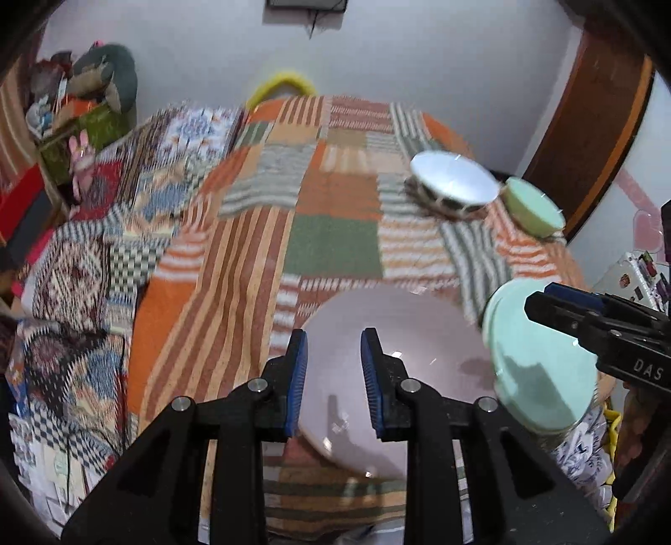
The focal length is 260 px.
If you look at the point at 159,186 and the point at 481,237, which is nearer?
the point at 481,237

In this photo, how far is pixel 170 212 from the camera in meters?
0.408

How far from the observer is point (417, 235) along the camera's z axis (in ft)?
1.063

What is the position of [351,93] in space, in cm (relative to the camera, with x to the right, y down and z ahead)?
(8.4, -103.9, 125.1)

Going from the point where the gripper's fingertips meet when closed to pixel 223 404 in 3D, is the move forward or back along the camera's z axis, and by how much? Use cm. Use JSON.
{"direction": "back", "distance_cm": 6.3}

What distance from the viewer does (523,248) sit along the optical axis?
0.342 m

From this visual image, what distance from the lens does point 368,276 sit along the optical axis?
27.3cm

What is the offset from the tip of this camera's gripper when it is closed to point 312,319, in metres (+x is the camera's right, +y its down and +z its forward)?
(-0.018, 0.002, 0.062)

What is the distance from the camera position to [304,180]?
0.370 m

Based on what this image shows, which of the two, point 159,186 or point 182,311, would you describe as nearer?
point 182,311

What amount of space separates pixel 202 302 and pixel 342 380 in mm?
187

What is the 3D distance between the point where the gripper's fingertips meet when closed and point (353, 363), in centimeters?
6.6

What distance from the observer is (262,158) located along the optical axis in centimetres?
48.5

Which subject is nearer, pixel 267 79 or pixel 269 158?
pixel 269 158

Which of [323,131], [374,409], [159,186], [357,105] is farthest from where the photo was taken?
[357,105]

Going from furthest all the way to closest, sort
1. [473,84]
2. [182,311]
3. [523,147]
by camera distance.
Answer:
[523,147] → [473,84] → [182,311]

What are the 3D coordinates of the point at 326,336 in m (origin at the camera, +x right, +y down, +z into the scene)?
(-0.008, 0.049, 0.189)

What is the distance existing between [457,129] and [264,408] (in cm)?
203.1

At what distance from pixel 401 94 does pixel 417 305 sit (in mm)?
1590

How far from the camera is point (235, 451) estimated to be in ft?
0.160

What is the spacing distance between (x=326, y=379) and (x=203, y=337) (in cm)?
14.1

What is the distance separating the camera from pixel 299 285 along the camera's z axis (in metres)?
0.262

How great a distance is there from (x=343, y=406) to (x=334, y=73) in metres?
1.545

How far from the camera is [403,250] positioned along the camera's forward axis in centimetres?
30.2

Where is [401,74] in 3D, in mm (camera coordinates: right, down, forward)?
(386, -1172, 1176)

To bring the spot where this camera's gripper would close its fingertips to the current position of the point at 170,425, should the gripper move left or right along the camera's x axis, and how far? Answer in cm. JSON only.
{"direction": "left", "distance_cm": 4.8}

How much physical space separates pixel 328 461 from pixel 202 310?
0.202 metres
